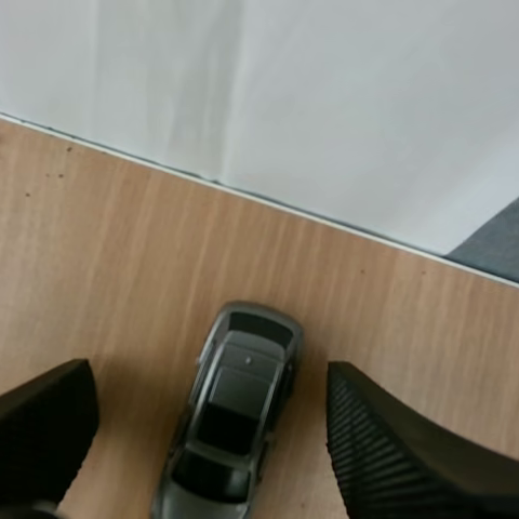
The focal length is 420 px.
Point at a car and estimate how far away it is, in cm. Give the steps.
Position in the image: (249, 359)
Edge pixels: (187, 405), (272, 432)
Apparent size = sqrt((272 - 187)^2 + (432 - 405)^2) = 89 px
Real size: about 2.3 cm
Depth = focal length * real size / apparent size = 420 * 2.3 / 89 = 10.9 cm
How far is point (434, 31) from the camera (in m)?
0.070
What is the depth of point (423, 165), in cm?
10.0
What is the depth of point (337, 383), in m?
0.108
